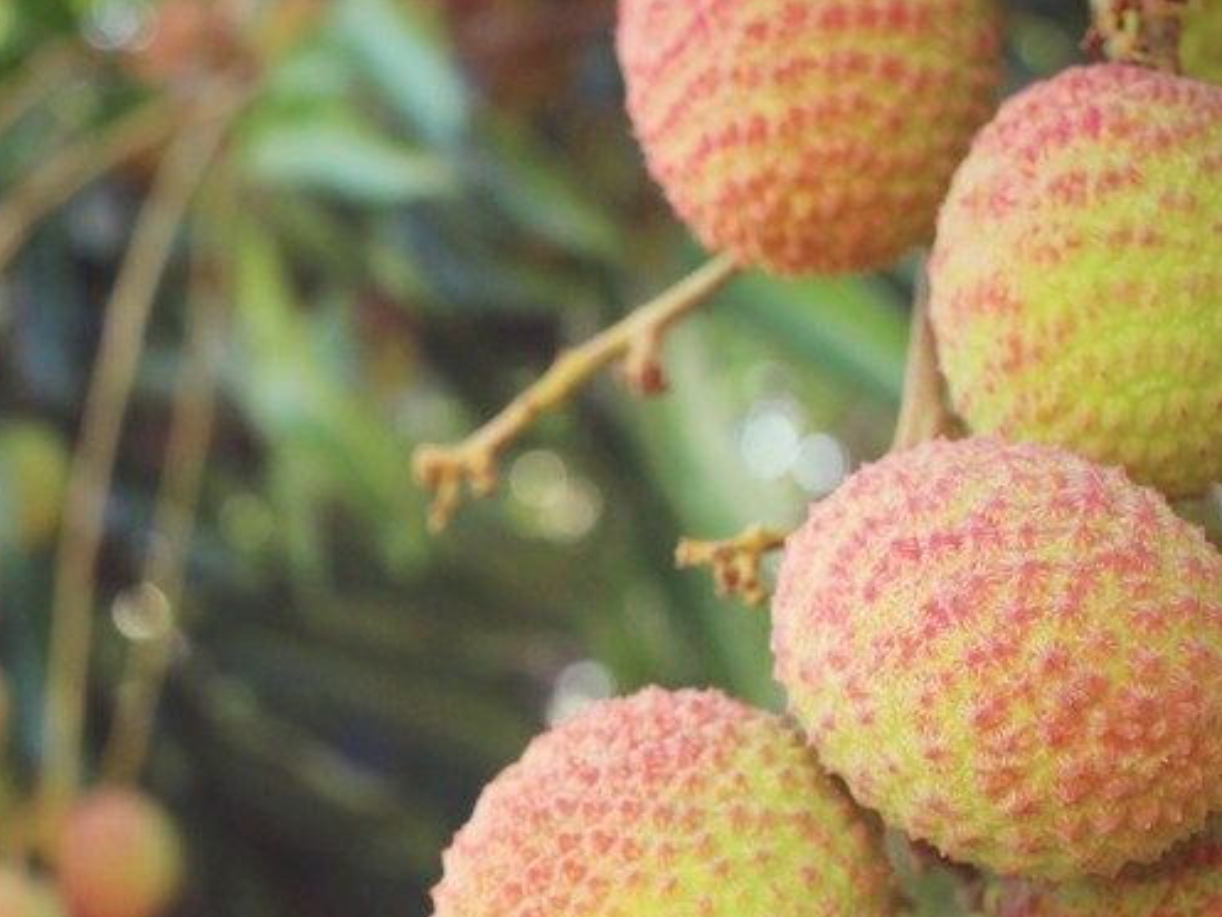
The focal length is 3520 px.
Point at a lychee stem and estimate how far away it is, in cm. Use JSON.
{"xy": [109, 432], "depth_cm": 76.3}
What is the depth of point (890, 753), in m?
0.44
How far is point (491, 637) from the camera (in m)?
0.97
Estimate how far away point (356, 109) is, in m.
0.76
